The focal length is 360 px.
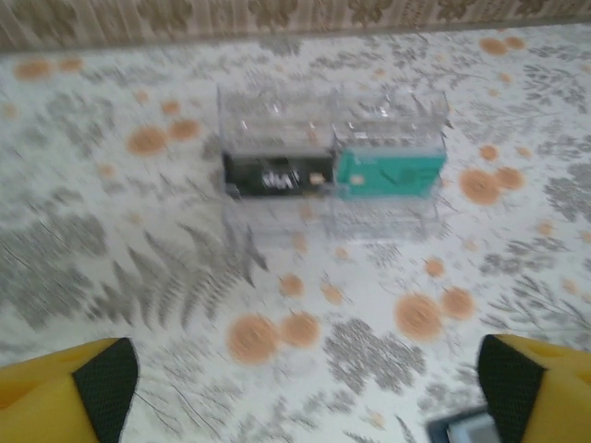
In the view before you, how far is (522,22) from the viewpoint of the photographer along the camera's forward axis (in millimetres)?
576

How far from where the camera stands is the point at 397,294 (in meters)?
0.33

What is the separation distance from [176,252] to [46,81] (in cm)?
27.8

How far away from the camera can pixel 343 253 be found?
343 millimetres

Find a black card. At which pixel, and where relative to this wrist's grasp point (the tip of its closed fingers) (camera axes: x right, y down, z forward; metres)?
[277,175], offset (-0.020, -0.074, 0.218)

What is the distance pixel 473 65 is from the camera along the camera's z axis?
49.9 centimetres

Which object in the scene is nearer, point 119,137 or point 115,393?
point 115,393

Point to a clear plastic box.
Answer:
(277, 120)

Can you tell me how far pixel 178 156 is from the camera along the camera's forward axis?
0.38 metres

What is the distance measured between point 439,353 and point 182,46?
472 millimetres

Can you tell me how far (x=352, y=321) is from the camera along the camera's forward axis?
31.2 cm

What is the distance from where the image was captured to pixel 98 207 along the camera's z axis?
343mm

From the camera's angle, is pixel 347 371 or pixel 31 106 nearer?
pixel 347 371

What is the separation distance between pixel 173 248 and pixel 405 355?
226 mm

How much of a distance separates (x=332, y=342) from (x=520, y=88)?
17.04 inches

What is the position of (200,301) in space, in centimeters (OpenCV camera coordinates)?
(-8.4, 6.8, 30.9)

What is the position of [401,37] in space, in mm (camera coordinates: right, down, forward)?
(147, -266, 513)

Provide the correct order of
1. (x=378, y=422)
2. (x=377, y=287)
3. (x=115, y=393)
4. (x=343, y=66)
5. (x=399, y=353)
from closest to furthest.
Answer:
(x=115, y=393) < (x=378, y=422) < (x=399, y=353) < (x=377, y=287) < (x=343, y=66)

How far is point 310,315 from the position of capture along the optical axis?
31.2cm

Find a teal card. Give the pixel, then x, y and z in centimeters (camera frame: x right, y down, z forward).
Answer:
(388, 173), at (8.0, -4.3, 32.0)
